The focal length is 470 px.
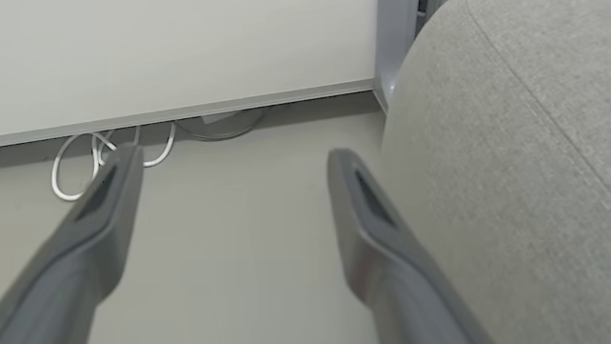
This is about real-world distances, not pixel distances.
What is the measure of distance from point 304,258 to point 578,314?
0.408 m

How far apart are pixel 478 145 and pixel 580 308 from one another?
98mm

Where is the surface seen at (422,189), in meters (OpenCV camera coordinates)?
(0.076, 0.011, 0.324)

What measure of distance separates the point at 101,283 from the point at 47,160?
0.754 meters

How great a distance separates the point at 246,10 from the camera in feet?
1.904

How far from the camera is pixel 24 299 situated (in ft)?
0.211

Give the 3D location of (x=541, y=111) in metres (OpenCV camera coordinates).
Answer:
(0.111, -0.030, 0.236)

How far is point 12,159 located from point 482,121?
751 mm

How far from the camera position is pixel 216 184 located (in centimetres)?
67.1

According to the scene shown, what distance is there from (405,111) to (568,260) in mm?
182

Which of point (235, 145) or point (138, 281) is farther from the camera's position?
point (235, 145)

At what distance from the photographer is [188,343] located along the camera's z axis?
1.665ft

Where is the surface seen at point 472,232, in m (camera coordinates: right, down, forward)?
(0.085, 0.031, 0.258)

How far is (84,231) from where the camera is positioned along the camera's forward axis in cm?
7.7

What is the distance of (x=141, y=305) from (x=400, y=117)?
37.0 cm

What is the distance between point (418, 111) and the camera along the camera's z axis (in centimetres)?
33.1

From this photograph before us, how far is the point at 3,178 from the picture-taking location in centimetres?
69.6

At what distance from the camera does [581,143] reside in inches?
8.45

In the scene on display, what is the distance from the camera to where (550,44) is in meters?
0.258

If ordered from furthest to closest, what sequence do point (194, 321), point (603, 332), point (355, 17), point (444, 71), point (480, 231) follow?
point (355, 17) > point (194, 321) > point (444, 71) > point (480, 231) > point (603, 332)

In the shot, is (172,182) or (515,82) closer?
(515,82)

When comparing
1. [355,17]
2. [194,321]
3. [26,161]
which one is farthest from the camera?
[26,161]

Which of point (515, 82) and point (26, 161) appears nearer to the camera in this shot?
point (515, 82)
